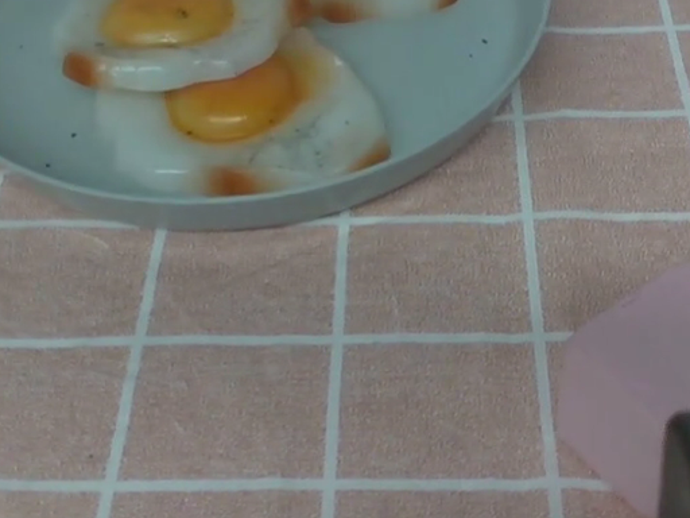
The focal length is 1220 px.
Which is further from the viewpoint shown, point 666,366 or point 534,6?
point 534,6

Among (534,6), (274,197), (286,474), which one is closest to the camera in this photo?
(286,474)

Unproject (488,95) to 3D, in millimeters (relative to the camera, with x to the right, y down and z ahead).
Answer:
(41, -46, 343)

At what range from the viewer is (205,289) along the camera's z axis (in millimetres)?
304

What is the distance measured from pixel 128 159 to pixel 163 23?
0.042 metres

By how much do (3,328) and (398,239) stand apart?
100mm

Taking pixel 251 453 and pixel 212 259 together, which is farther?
pixel 212 259

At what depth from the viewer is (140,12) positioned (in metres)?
0.346

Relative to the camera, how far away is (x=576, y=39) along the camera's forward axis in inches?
14.28

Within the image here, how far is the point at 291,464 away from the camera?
26.7 centimetres

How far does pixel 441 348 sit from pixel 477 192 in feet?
0.174

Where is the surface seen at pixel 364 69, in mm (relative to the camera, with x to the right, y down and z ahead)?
(6, -55, 352)

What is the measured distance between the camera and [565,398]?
255mm

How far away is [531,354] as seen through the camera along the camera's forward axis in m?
0.284

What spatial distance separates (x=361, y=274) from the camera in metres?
0.304

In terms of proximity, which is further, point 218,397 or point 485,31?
point 485,31

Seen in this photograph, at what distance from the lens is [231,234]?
31.7 centimetres

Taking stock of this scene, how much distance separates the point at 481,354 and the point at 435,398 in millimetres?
17

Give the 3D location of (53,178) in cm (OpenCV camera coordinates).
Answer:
(-7.8, -2.2, 32.7)

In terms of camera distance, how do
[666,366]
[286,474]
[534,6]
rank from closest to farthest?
[666,366] < [286,474] < [534,6]

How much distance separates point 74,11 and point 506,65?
0.135 meters

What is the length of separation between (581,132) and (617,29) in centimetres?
5.0

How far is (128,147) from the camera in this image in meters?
0.335
